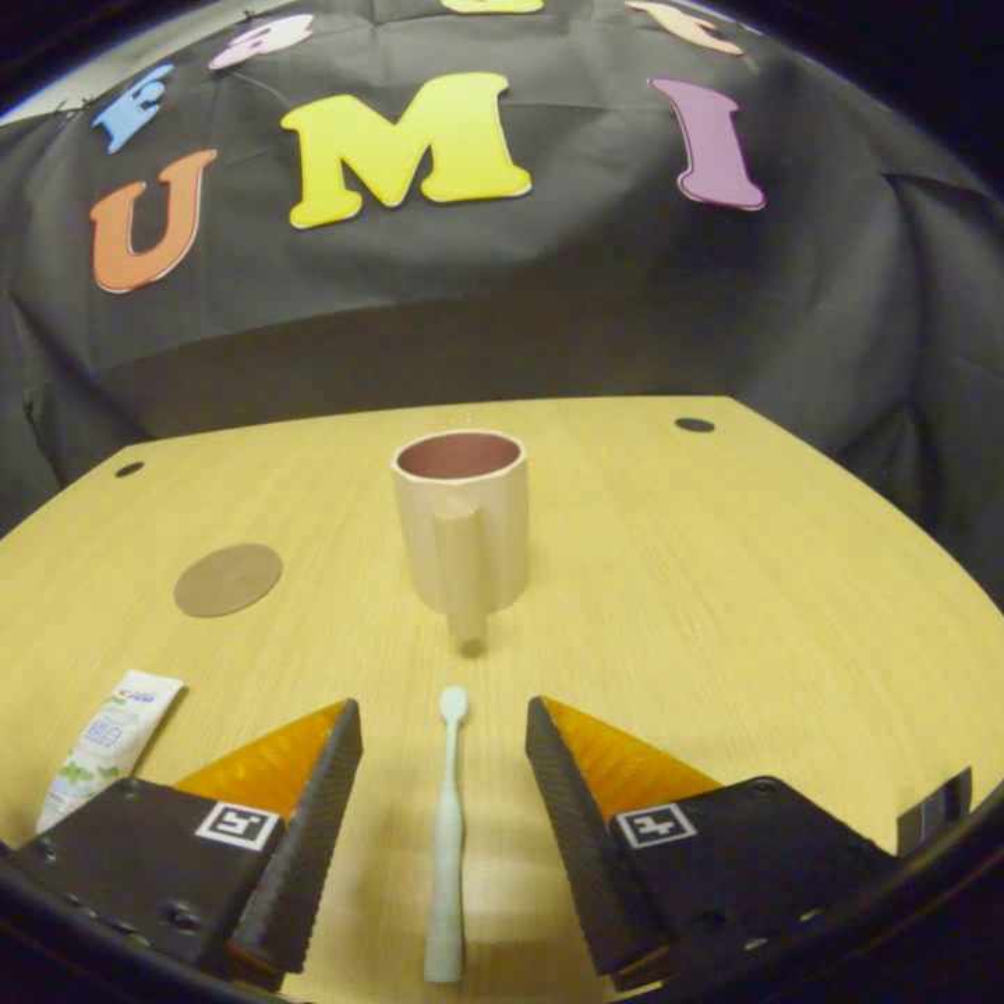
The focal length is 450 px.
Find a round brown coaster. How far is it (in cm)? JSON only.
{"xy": [232, 576], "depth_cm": 31.2}
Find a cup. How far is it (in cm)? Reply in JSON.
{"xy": [442, 497], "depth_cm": 21.2}
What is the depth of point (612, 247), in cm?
47.5
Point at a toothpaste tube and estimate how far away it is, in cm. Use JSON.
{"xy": [120, 729], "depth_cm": 16.3}
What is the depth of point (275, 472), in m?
0.491
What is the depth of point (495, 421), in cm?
56.0
